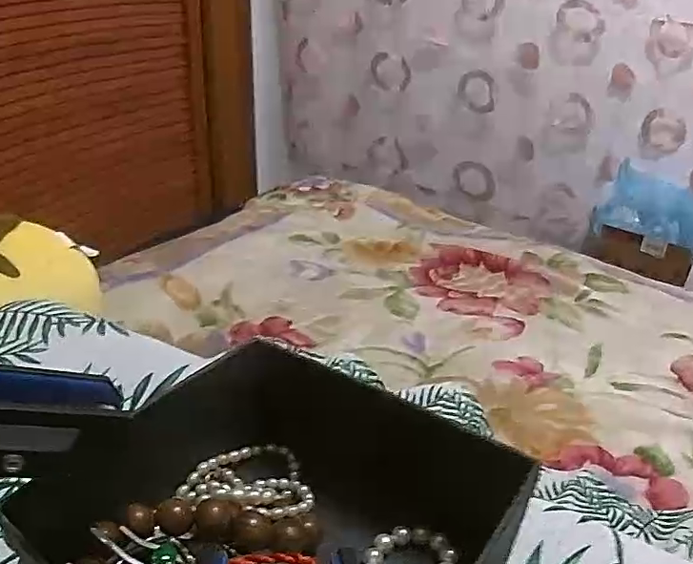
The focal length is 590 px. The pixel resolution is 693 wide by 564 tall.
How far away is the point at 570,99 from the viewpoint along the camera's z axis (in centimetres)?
180.0

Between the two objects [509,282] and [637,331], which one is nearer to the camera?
[637,331]

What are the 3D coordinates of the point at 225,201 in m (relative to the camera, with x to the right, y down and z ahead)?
(-0.295, -0.206, 1.442)

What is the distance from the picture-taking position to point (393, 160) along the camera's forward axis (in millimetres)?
2173

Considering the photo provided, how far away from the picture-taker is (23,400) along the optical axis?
0.143 meters

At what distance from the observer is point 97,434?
0.144m

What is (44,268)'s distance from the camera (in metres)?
0.653

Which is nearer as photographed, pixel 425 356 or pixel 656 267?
pixel 425 356

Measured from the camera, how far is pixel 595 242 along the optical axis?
1.771 metres

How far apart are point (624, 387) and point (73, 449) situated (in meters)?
0.864

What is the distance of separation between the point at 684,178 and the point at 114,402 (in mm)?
1985

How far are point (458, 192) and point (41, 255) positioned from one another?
1.659 metres

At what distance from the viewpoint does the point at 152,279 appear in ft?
3.013

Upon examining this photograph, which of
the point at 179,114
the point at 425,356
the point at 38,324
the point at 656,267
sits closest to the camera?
the point at 38,324

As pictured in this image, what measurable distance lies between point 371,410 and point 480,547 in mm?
64

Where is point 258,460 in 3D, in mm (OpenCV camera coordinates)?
(-38, 78, 248)

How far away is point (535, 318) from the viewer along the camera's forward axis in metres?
1.004

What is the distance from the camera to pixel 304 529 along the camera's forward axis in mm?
194

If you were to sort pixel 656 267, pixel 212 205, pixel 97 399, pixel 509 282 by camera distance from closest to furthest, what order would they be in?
pixel 97 399
pixel 509 282
pixel 212 205
pixel 656 267

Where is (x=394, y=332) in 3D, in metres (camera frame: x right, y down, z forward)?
(0.075, 0.078, 0.925)

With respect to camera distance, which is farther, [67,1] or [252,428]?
[67,1]

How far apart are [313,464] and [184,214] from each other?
1167mm

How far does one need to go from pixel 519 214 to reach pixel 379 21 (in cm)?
83.8
